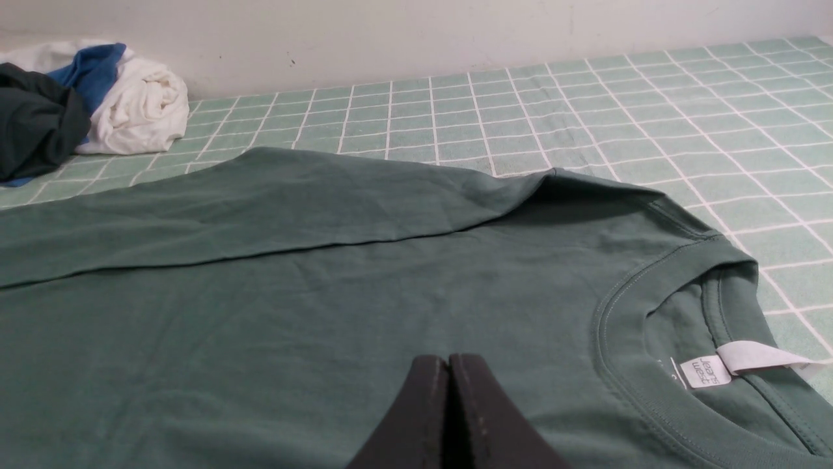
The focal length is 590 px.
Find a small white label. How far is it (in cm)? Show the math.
Location: (704, 370)
Endpoints: (686, 377), (725, 367)
Apparent size = √((725 − 686)² + (377 − 367)²) = 40 px
True size ≈ 2.1 cm
Distance = focal length × true size / apparent size = 590 × 2.1 / 40 = 31.0 cm
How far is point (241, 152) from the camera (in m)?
0.612
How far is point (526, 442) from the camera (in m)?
0.082
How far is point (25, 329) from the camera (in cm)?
39.3
